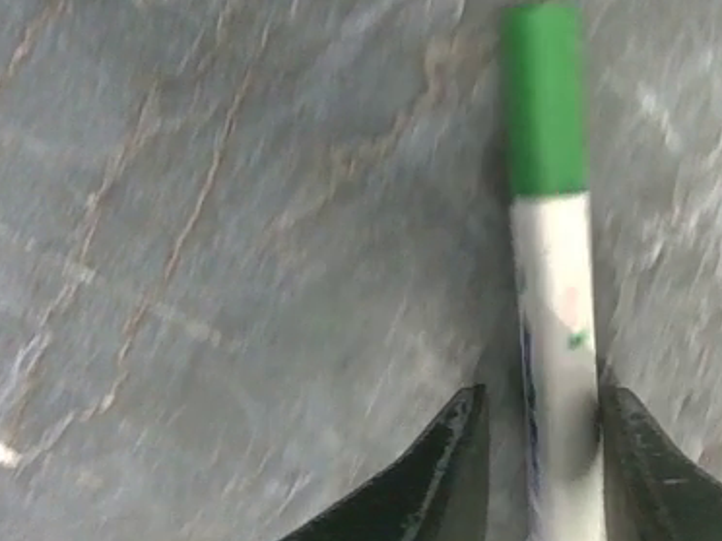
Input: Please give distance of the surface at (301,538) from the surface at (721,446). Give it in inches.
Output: 3.4 inches
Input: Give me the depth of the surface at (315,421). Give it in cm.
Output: 16.2 centimetres
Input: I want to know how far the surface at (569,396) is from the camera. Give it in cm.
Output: 13.8 centimetres
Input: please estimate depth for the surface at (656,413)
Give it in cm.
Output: 14.3 centimetres
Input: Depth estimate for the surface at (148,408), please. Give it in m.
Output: 0.171 metres
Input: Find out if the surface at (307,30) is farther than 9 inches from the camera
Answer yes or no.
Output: no
